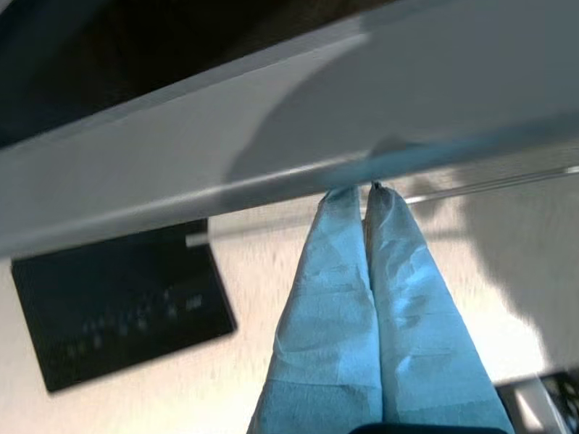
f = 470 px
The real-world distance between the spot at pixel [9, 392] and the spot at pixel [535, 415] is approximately 85.2 cm.
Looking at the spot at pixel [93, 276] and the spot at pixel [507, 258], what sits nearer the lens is the spot at pixel [507, 258].
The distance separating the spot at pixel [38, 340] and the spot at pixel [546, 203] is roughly 56.0 cm.
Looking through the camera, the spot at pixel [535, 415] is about 82.7 cm away.
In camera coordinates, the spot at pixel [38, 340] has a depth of 56.4 cm.
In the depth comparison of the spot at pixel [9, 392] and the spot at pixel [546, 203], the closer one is the spot at pixel [546, 203].
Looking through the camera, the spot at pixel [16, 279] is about 57.2 cm away.
